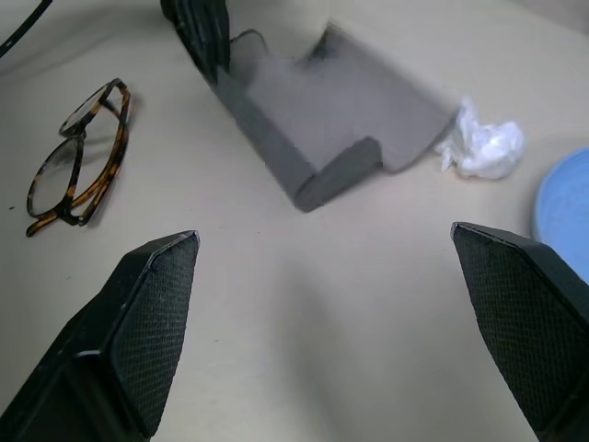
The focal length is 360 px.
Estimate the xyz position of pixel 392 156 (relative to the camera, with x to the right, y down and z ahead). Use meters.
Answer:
(0.068, -0.043, 0.243)

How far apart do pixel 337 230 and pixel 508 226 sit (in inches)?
3.89

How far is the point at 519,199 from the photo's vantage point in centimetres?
22.1

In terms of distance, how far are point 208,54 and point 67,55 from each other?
5.32 inches

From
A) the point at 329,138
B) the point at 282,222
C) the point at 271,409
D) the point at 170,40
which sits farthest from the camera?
the point at 170,40

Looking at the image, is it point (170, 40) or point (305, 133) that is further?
point (170, 40)

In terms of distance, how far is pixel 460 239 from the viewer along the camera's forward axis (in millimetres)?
96

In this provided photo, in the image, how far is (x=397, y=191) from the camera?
22.4cm

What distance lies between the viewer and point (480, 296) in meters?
0.09

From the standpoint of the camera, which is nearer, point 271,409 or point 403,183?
point 271,409

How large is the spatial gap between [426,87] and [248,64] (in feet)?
0.49

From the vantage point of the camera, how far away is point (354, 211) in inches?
8.41

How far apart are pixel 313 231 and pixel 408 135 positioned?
0.11 meters

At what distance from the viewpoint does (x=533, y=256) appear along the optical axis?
7.0 centimetres

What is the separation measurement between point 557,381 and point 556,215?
0.18 metres

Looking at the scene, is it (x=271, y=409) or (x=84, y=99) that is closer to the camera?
(x=271, y=409)

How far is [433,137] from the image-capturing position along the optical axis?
0.25m

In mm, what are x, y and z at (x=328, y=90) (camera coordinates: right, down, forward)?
(30, -104, 291)

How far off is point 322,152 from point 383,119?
60mm

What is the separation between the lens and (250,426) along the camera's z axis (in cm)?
14.3

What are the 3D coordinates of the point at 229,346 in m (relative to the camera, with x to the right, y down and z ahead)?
(-0.027, 0.056, 0.163)

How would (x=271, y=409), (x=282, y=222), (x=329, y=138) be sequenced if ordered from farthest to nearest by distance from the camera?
(x=329, y=138)
(x=282, y=222)
(x=271, y=409)

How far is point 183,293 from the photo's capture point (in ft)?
0.29
